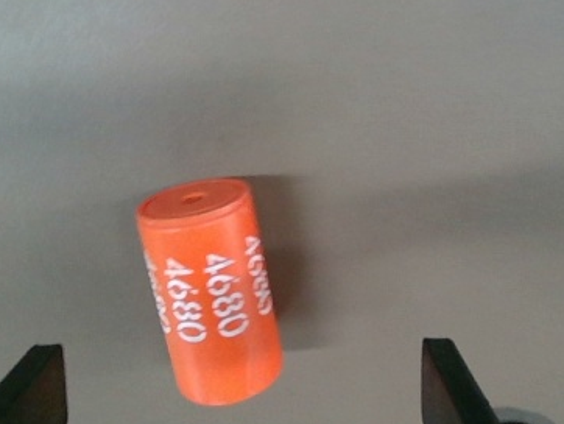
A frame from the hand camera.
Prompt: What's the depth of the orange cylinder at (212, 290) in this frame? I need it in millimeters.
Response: 223 millimeters

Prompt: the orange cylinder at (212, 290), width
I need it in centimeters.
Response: 4.4 centimeters

